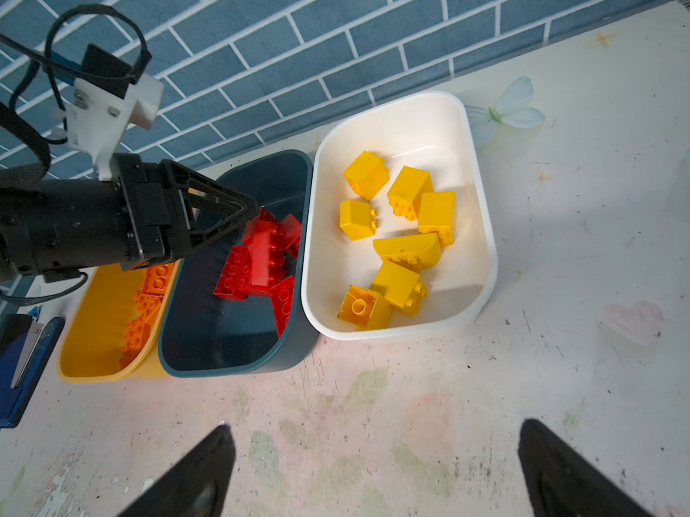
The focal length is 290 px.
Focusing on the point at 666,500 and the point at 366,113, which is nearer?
the point at 666,500

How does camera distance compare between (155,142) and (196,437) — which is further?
(155,142)

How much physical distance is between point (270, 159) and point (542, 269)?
1.068ft

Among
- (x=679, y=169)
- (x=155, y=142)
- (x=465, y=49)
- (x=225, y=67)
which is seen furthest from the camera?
(x=155, y=142)

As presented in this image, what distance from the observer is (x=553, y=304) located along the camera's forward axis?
0.231 meters

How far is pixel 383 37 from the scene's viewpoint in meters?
0.402

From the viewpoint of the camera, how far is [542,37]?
15.10 inches

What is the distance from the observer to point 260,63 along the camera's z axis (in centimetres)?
44.8

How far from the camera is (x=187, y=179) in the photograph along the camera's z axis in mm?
227

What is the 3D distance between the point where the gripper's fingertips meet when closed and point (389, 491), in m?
0.183

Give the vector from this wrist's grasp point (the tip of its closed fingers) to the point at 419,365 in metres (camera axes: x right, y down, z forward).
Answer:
(0.061, 0.038, 0.165)

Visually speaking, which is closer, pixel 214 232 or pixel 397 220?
pixel 214 232

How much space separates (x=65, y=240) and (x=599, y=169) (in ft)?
1.396

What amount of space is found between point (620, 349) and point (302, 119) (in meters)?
0.514

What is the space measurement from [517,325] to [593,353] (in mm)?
55

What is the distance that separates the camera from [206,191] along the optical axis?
0.244m

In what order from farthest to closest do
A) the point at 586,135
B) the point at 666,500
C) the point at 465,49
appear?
the point at 465,49 → the point at 586,135 → the point at 666,500

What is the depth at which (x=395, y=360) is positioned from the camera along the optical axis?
26.9 cm

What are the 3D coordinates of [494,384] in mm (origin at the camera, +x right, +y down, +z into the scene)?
(123, 96, 225)

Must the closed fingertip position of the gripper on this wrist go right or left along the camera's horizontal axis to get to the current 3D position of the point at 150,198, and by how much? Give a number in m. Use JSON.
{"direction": "left", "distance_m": 0.138}

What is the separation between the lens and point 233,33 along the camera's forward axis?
1.365 feet

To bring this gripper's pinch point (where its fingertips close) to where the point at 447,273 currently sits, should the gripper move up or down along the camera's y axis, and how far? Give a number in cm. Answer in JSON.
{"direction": "up", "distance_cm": 3.9}

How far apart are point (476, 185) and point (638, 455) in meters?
0.208

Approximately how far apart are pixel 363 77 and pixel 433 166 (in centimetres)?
20.3

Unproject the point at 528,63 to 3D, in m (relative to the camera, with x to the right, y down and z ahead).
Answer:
(0.234, -0.231, 0.356)

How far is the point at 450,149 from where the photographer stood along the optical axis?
33.6cm

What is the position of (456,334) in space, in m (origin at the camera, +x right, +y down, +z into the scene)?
(0.103, 0.065, 0.254)
